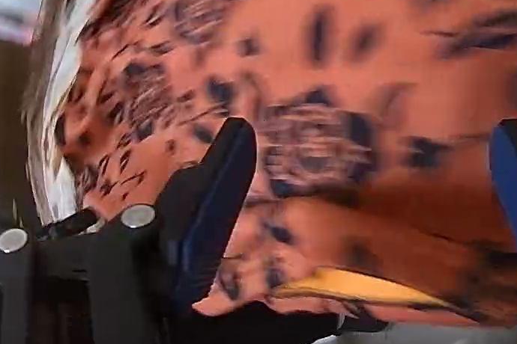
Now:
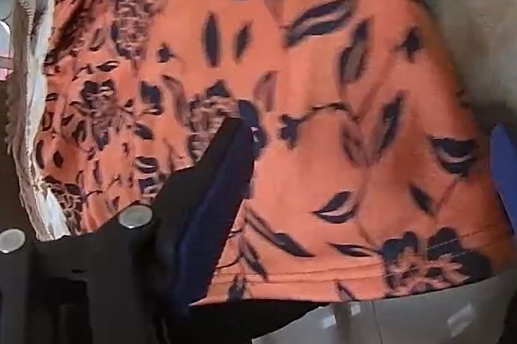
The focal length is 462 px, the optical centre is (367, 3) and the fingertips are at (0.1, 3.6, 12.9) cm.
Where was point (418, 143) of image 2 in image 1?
out of view
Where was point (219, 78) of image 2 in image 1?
[323, 83]
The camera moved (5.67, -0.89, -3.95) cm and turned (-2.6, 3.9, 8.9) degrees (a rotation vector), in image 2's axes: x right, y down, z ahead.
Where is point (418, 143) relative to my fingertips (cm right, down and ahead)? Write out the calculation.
Match in image 1: out of view, so can't triangulate
Depth ~ 17.7 cm
Right of the camera ~ 2.0 cm
Down from the camera ~ 5.6 cm
From the fingertips = (right, down, depth) - fingertips = (2.0, 5.6, 17.7) - (0.1, 3.6, 12.9) = (1.9, 2.0, 4.8) cm
Is that point where the fingertips would close? no
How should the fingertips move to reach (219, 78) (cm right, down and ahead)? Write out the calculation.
Match in image 1: (323, 83)
Lens distortion: too large to triangulate
Depth ~ 26.0 cm
Right of the camera ~ -8.8 cm
Down from the camera ~ 4.5 cm
From the fingertips = (right, down, depth) - fingertips = (-8.8, 4.5, 26.0) - (0.1, 3.6, 12.9) = (-8.9, 0.9, 13.1) cm
Is that point where the fingertips would close? no
